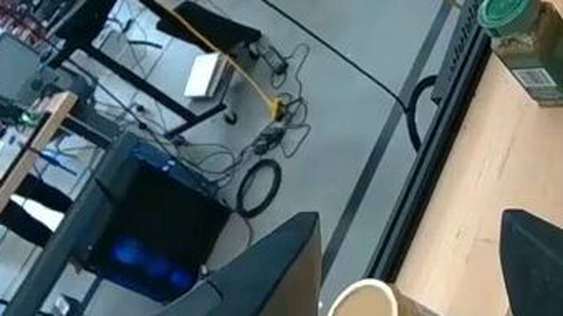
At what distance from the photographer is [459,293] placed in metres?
0.40

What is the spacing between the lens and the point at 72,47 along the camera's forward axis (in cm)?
292.0

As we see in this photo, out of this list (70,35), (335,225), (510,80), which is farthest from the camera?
(70,35)

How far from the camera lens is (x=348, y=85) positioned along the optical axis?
2398mm

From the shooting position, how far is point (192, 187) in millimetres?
2501

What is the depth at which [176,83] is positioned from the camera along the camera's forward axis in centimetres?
359.6

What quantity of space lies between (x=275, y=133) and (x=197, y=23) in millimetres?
926

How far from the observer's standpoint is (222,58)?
3175 mm

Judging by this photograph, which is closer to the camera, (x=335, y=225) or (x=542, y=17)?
(x=542, y=17)

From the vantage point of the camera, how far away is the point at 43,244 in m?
2.63

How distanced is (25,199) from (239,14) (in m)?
2.03

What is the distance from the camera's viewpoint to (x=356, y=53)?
2.50 meters

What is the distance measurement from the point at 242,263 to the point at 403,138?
1.89 metres

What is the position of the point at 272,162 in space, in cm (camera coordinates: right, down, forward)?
(-3.3, 2.1, 253.1)

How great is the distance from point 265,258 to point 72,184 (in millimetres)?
2685

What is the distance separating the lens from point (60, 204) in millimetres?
2514

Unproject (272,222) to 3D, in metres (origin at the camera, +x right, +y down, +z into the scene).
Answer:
(-0.030, 0.266, 2.262)

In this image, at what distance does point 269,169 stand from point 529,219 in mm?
2428

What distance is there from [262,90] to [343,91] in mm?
703

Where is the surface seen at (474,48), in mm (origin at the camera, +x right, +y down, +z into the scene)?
(193, -109, 513)

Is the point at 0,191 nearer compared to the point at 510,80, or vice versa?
the point at 510,80

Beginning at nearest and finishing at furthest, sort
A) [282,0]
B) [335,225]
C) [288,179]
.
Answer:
[335,225] < [288,179] < [282,0]

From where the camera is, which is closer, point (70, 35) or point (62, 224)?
point (62, 224)
